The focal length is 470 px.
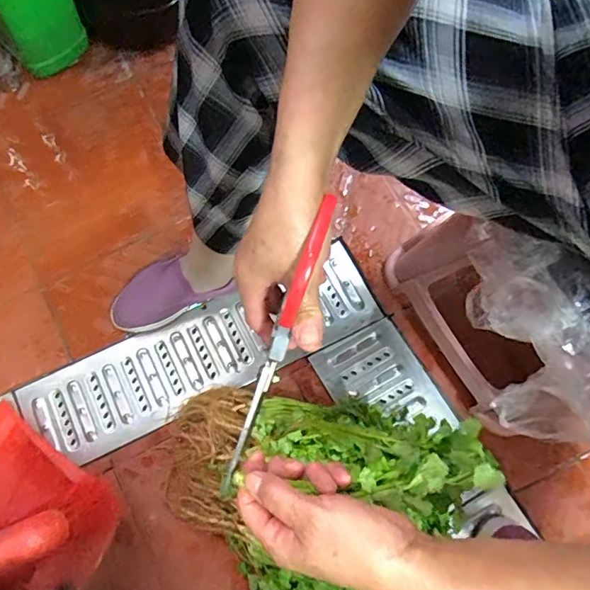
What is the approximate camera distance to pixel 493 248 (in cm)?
52.8

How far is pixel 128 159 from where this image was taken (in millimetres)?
791

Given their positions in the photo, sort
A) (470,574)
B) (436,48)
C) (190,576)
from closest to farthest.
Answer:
(470,574)
(436,48)
(190,576)

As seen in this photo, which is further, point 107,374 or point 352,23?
point 107,374

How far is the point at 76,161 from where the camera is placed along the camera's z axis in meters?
0.772

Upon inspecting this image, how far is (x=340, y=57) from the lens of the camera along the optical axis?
310 mm

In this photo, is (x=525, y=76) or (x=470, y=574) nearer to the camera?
(x=470, y=574)

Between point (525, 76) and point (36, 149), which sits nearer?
point (525, 76)

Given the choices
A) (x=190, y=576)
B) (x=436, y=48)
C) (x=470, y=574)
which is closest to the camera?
(x=470, y=574)

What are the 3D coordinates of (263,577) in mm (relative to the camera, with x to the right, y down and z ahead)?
(-46, 377, 635)

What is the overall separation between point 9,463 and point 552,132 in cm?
75.5

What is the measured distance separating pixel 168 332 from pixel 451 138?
508 millimetres

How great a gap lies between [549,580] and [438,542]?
0.057 metres

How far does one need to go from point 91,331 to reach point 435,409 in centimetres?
54.5

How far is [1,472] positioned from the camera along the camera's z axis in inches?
24.76

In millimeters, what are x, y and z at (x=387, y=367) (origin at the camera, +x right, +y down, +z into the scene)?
(140, 114, 775)

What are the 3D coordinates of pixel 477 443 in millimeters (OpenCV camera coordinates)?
(134, 112, 383)

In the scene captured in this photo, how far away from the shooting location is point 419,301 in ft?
2.464

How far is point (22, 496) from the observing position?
0.616 m

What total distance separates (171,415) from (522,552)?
513mm

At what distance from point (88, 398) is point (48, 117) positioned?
505 mm

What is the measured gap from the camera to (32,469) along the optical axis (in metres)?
0.629

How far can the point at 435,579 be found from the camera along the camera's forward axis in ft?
0.934
